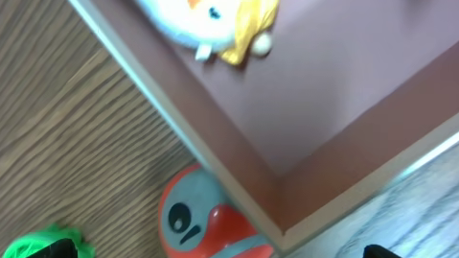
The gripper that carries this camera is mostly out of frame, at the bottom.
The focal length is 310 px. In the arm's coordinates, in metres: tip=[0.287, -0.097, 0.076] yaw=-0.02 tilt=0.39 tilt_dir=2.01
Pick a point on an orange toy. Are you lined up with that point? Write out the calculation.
Orange toy: pixel (216, 247)
Where the gripper would land: (231, 222)
Gap right in the picture ≈ -0.006 m
Gap up in the picture ≈ -0.011 m
Picture right, in the arm's axes = (cos(yaw), sin(yaw)) = (cos(-0.02), sin(-0.02)) = (1.000, -0.020)
Picture up, in the arm's axes = (-sin(yaw), cos(yaw)) = (0.020, 1.000)
Move = gap right × picture right + gap up × picture up = -0.006 × (1.000, -0.020) + (-0.011) × (0.020, 1.000) = (-0.006, -0.011) m
New position = tip + move = (0.287, -0.097) + (-0.006, -0.011) = (0.281, -0.108) m
Distance to move = √((-0.006)² + (-0.011)²) = 0.013 m
Lined up (within 0.02 m)? 0.013 < 0.02, so yes
